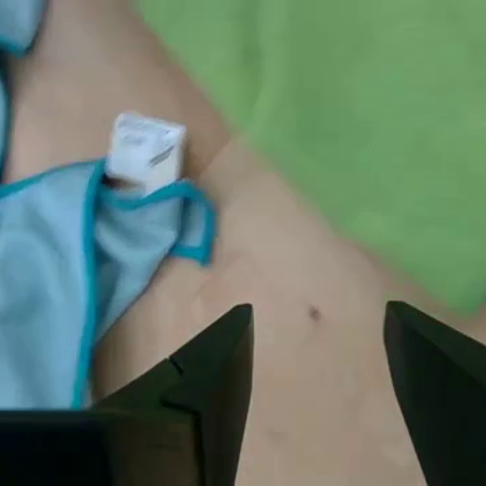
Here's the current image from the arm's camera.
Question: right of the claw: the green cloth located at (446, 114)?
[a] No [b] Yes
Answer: b

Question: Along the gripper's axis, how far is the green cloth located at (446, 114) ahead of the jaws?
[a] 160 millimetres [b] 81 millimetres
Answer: b

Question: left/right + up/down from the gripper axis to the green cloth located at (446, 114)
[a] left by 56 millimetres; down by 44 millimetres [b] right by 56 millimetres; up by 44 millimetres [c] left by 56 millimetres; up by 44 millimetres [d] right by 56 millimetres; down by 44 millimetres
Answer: b

